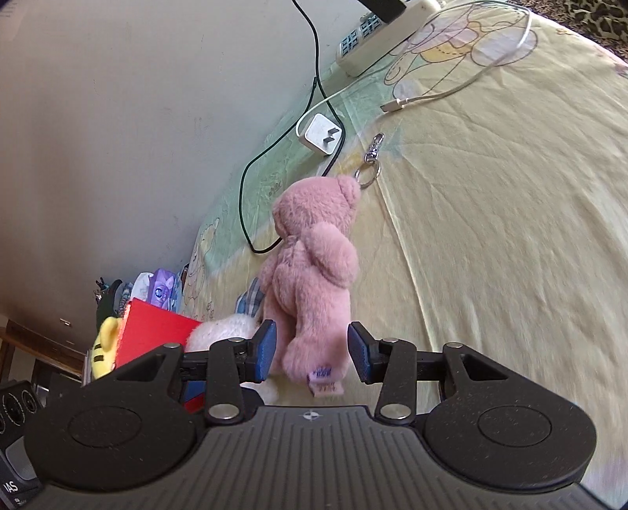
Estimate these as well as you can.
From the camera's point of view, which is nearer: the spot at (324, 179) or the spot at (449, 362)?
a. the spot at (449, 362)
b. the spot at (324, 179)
a
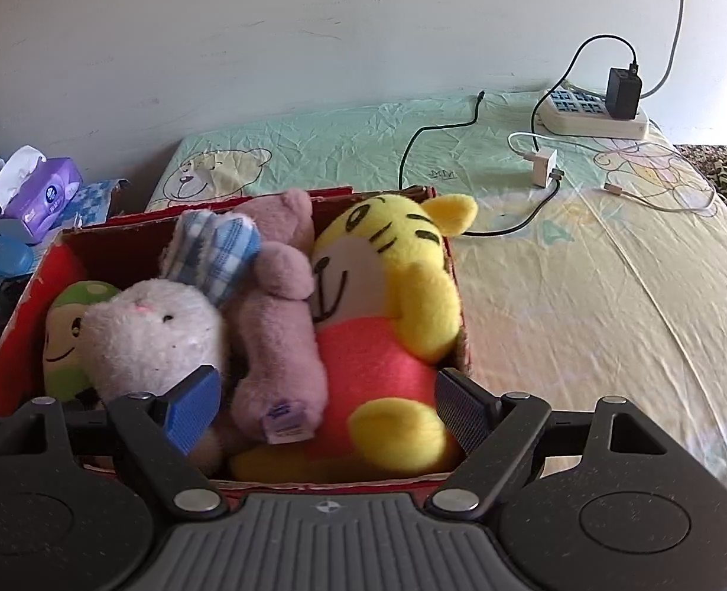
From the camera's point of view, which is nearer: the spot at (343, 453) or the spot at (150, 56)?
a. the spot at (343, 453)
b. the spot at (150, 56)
a
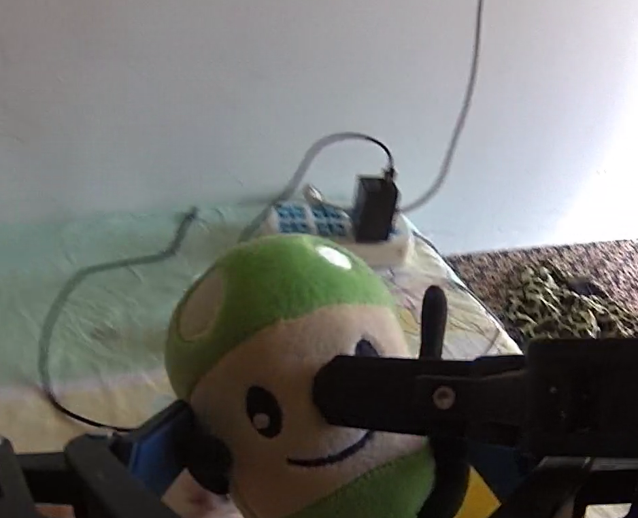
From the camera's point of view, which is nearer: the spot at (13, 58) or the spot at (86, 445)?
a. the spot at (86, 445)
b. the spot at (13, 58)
a
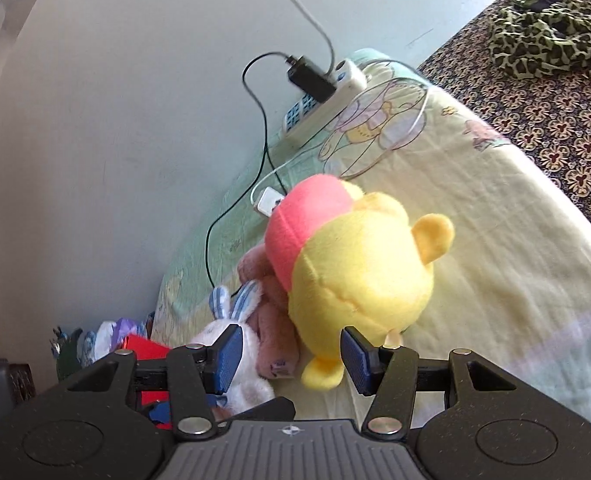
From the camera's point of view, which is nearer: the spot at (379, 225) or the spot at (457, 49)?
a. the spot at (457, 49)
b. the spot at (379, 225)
b
